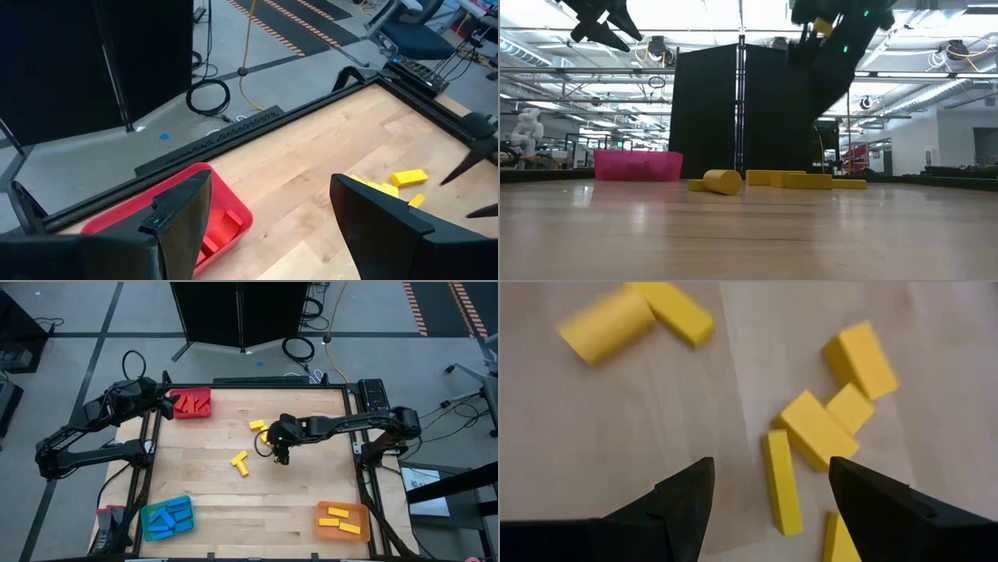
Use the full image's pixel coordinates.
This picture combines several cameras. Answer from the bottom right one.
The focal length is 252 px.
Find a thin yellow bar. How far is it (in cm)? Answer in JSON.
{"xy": [782, 479], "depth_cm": 18.3}
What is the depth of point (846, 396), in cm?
19.5
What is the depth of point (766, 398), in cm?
21.7
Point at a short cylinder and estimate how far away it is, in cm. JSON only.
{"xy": [605, 324], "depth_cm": 17.9}
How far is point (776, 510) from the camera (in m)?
0.19
